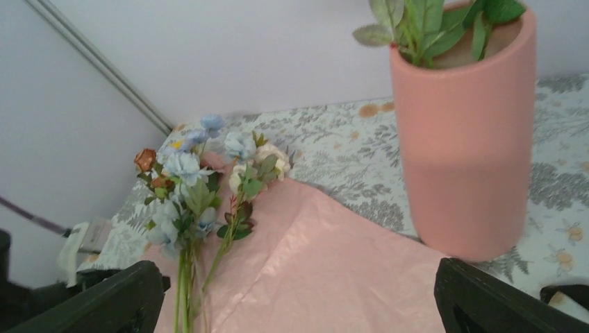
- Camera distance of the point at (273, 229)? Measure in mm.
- ~504mm.
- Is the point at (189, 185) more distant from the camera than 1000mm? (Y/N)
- N.
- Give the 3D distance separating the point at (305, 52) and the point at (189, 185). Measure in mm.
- ~332mm.
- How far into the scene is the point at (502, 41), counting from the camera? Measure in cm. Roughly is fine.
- ~20cm.
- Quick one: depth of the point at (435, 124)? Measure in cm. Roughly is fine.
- ~22cm.
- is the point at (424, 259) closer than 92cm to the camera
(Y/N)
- Y.
